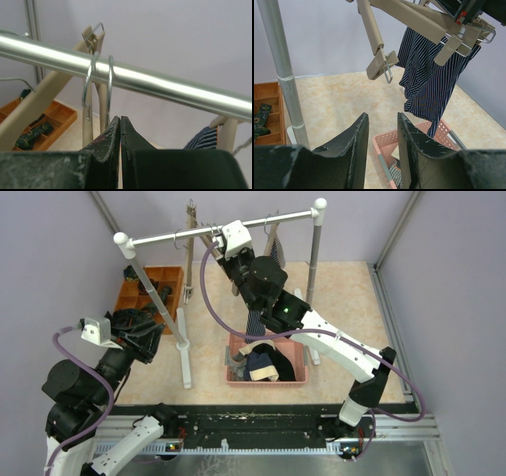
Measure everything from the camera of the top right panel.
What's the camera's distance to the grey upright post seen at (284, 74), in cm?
23.6cm
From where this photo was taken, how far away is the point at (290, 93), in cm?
25.9cm
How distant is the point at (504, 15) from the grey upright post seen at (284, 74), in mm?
301mm
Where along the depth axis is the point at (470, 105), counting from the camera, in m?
0.867m
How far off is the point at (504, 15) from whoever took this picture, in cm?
21.2cm
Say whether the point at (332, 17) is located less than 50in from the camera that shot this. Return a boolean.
true
